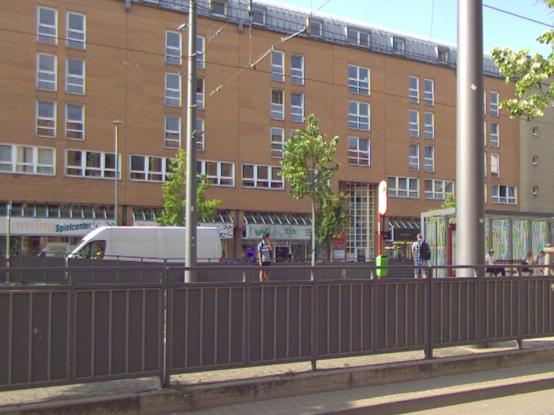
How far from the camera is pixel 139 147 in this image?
36.7m

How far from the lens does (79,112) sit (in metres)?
35.4

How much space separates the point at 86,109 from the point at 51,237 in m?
10.2

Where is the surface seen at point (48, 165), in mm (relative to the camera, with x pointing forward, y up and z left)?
(34698, 2473, 14021)

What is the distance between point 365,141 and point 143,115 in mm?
17672

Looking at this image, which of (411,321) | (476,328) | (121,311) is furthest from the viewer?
(476,328)

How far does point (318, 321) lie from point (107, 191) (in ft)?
107

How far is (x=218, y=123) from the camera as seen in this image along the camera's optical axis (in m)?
39.1

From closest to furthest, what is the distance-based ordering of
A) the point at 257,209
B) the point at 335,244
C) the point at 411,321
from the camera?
the point at 411,321 < the point at 257,209 < the point at 335,244

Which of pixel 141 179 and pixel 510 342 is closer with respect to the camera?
pixel 510 342

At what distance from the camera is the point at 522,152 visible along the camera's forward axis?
51186mm

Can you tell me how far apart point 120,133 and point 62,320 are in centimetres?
3359

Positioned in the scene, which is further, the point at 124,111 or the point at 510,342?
the point at 124,111

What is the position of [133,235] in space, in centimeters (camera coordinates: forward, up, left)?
(1836, -90, 473)

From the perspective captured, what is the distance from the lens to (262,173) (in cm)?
4458

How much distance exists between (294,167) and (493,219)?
1035cm

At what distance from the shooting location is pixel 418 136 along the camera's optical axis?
46.6 metres

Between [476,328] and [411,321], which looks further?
[476,328]

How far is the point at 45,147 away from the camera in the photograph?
34.7 meters

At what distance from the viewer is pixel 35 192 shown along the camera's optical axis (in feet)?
111

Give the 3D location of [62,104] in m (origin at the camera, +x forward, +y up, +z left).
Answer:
(34.94, 6.05, 13.19)

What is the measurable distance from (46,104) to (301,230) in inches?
744

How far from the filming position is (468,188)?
258 inches
